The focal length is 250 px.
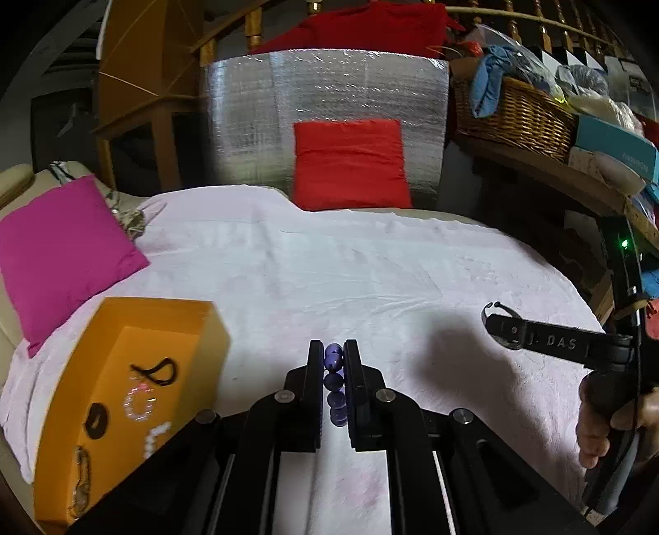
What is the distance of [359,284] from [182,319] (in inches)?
10.07

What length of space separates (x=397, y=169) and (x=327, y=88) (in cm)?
42.9

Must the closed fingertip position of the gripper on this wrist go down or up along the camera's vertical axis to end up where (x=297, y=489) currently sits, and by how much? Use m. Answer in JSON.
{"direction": "down", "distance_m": 0.141}

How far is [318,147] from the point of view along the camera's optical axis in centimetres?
81.9

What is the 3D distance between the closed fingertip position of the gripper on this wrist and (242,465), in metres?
0.09

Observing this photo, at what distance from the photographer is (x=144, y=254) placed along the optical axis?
0.54 metres

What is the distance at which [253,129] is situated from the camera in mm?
862

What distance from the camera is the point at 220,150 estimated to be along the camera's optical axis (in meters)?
0.91

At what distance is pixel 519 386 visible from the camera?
0.22 m

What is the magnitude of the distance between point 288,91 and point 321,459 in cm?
108.6

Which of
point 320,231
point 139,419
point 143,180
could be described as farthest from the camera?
point 143,180

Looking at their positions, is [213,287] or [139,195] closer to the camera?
[213,287]

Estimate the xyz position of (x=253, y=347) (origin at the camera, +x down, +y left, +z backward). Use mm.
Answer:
(78, 91, -291)

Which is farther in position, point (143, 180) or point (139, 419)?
point (143, 180)

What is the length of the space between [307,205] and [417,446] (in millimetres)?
787

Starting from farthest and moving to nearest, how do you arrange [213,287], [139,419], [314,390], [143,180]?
[143,180] > [213,287] > [139,419] > [314,390]

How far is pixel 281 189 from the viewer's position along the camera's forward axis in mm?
1024

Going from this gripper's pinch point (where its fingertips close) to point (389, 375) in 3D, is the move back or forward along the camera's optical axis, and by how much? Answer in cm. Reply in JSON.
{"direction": "forward", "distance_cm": 12.3}

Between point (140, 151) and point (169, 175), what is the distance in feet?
0.62

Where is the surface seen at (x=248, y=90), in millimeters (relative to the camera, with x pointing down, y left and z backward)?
(-765, 321, -754)

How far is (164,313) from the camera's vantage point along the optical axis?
26.1 cm

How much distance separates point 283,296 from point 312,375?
0.28m

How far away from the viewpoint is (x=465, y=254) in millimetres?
465

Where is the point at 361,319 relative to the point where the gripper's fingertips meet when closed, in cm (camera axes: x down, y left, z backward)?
(1.2, -4.2, -18.9)

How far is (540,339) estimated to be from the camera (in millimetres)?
118

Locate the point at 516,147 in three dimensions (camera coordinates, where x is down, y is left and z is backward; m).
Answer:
(-0.386, -0.533, -0.494)

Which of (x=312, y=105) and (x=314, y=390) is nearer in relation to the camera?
(x=314, y=390)
